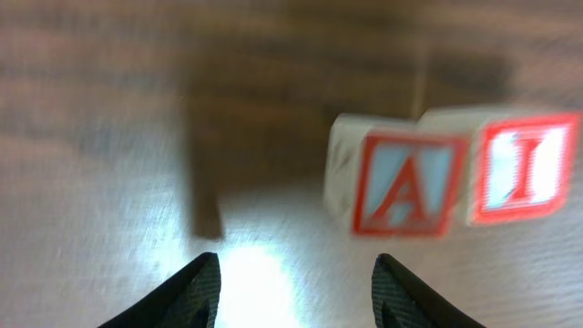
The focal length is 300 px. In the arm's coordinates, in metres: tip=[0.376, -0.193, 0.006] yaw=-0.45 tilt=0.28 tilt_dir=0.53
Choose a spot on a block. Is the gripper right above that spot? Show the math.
Block: pixel (406, 185)
Where the gripper would land: (283, 243)
Error right in the image ≈ 0.029 m
Error up in the image ≈ 0.031 m
Image right, in the arm's axes = (cos(yaw), sin(yaw)) = (cos(-0.45), sin(-0.45)) = (0.900, -0.435)
Image up, in the arm's axes = (-sin(yaw), cos(yaw)) = (0.435, 0.900)
Move = error right · image right + error up · image up = 0.029 · (0.900, -0.435) + 0.031 · (0.435, 0.900) = (0.040, 0.015) m
Target = tip + move = (0.376, -0.193) + (0.040, 0.015) = (0.416, -0.178) m
Length of the move = √(0.040² + 0.015²) = 0.043 m
Lined up (within 0.02 m)? 0.043 ≥ 0.02, so no
